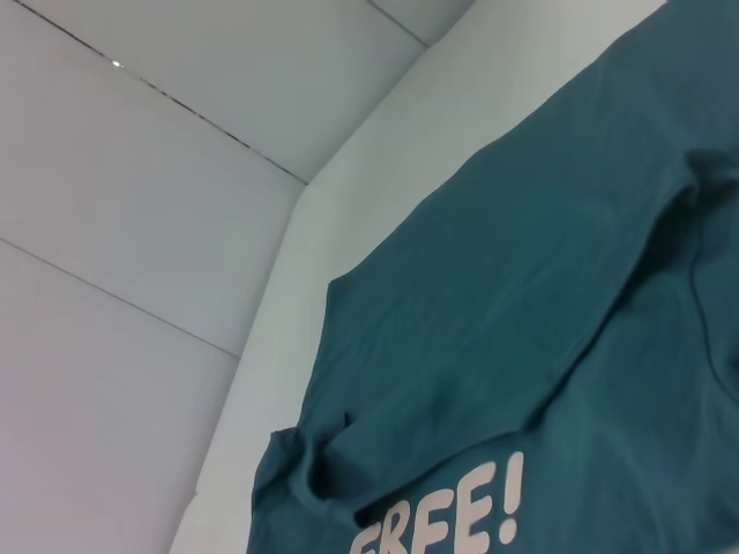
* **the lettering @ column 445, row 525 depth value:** 418 millimeters
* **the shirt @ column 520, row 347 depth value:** 446 millimeters
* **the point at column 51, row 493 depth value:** 862 millimeters
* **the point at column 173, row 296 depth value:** 1072 millimeters
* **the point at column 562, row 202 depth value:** 494 millimeters
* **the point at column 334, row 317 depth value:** 780 millimeters
